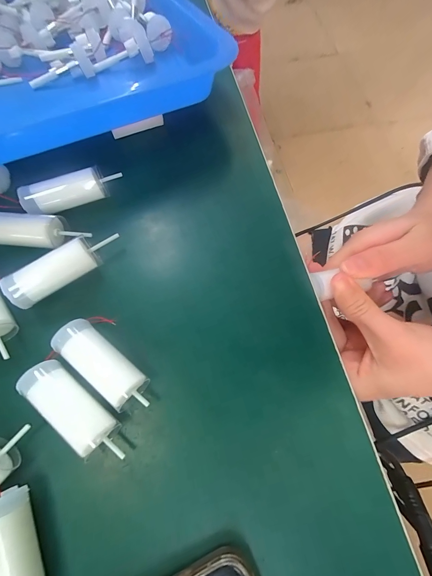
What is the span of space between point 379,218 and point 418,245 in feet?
0.642

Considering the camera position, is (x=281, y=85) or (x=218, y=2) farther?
(x=281, y=85)

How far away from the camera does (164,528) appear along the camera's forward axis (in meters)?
0.131

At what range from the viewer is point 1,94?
0.664 ft

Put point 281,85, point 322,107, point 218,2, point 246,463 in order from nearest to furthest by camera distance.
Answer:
point 246,463
point 218,2
point 281,85
point 322,107

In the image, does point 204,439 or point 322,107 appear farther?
point 322,107

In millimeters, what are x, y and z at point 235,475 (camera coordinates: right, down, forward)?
(11, 107, 152)

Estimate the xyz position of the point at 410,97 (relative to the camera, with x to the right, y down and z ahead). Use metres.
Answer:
(1.330, -1.304, 1.826)

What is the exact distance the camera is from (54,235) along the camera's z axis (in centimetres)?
16.7

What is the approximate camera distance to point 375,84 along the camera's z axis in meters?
1.838

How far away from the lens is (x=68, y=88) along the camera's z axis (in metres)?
0.207

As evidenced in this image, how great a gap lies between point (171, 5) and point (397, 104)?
234.3 centimetres

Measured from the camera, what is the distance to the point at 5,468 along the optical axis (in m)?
0.125

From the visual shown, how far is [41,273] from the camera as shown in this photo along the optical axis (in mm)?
154

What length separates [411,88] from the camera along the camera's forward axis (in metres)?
1.814

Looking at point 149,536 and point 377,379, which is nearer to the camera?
point 149,536

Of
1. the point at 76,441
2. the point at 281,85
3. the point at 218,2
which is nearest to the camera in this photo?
the point at 76,441

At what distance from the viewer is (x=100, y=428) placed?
130mm

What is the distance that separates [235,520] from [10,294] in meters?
0.168

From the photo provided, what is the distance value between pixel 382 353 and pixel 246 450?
0.104 metres

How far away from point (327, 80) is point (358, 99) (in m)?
0.316

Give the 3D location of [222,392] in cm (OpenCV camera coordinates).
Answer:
(0.5, 7.6, 19.4)

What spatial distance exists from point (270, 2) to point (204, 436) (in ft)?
3.486
